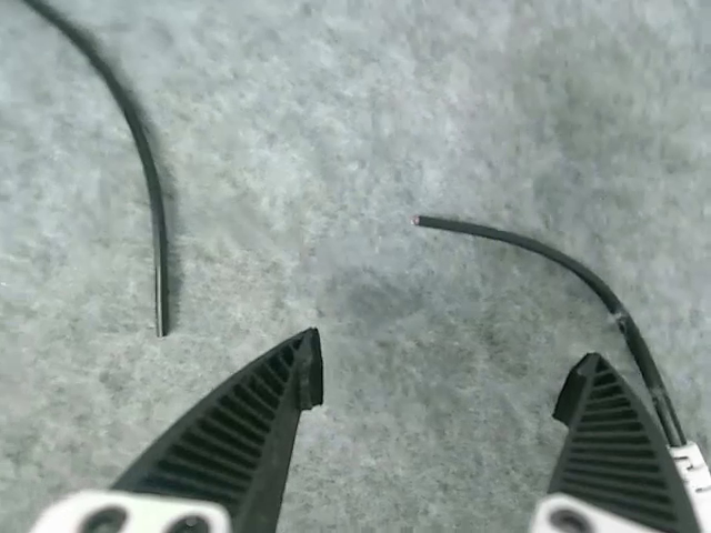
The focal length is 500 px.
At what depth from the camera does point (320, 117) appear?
6.06 inches

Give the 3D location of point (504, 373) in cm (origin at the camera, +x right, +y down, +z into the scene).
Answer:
(4.5, 3.5, 16.4)

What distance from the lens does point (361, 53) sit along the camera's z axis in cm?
15.6

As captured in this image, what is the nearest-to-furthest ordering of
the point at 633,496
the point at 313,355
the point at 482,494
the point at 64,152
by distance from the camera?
the point at 633,496 < the point at 313,355 < the point at 64,152 < the point at 482,494

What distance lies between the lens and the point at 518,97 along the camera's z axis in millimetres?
164

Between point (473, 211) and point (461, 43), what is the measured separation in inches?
2.12

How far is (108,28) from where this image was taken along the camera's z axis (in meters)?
0.144

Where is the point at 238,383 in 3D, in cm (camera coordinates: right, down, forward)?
(-2.7, 2.4, 10.4)

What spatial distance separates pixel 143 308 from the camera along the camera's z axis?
0.482 ft

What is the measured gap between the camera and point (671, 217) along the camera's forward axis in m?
0.173

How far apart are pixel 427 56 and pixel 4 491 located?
0.591 feet

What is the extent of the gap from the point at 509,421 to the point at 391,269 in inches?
2.51

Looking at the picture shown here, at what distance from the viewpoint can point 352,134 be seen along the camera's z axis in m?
0.156

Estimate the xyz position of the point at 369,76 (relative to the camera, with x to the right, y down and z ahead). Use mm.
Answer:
(1, -59, 156)

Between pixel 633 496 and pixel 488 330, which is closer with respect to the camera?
pixel 633 496

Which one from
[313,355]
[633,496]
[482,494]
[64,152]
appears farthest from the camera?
[482,494]

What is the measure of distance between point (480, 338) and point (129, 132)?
0.124 meters

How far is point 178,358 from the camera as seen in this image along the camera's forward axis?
5.84 inches

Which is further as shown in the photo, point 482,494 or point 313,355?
point 482,494

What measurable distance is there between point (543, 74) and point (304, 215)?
9.2 cm

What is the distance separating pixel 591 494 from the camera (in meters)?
0.081

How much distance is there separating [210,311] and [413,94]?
9.2 centimetres
